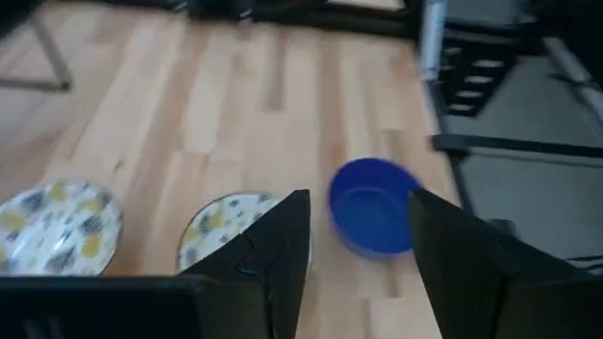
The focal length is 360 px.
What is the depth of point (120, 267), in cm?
34.9
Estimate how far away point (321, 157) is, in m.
0.479
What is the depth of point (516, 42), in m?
0.711
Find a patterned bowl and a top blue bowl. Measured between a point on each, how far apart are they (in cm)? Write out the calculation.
Patterned bowl: pixel (48, 234), depth ≈ 34.1 cm
Top blue bowl: pixel (373, 184), depth ≈ 44.9 cm
Difference across the image ≈ 33.0 cm
Depth difference = 44.9 − 34.1 = 10.8 cm
Straight-line distance = √(difference across the image² + depth difference²) = √(33.0² + 10.8²) = 34.7 cm
